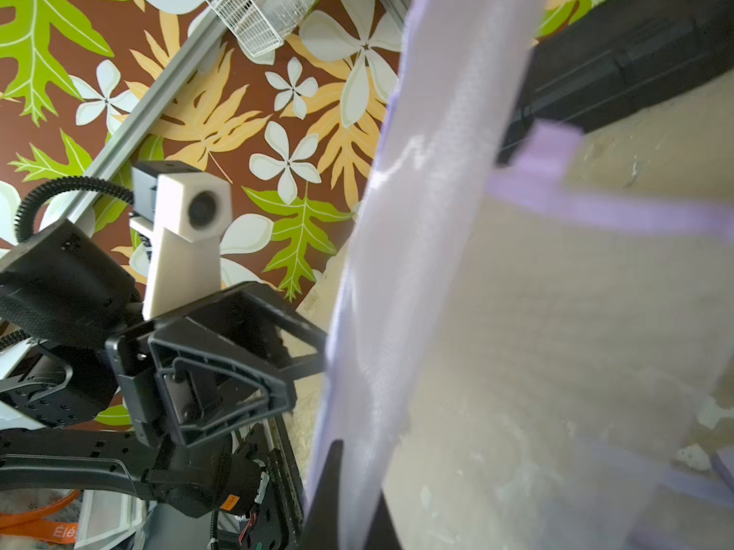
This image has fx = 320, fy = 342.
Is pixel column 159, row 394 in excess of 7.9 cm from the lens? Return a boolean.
True

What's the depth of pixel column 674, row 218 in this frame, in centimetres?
Depth: 28.9 cm.

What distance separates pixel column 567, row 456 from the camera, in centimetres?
Depth: 24.8 cm.

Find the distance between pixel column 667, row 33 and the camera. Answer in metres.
Around 0.313 m.

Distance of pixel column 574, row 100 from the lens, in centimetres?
36.6 cm.

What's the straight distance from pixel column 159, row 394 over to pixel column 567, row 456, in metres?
My estimate is 0.279 m.

